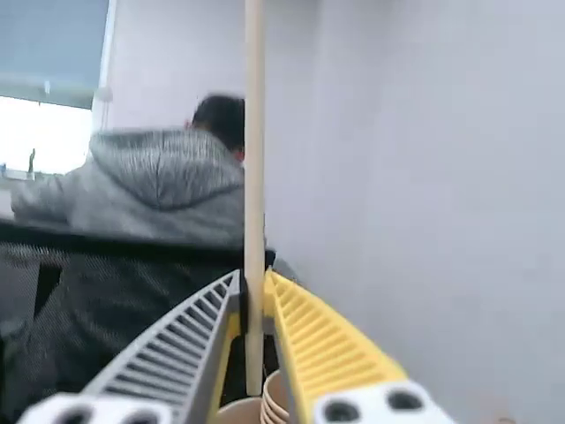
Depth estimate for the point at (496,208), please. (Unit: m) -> Roughly 0.993 m from the viewpoint.
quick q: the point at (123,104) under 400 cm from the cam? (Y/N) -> Y
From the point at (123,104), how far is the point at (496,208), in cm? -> About 202.8 cm, straight-line.
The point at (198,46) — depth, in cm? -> It's roughly 229.0 cm from the lens.
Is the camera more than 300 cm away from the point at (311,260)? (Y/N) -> N
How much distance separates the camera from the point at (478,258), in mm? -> Looks like 1036 mm.
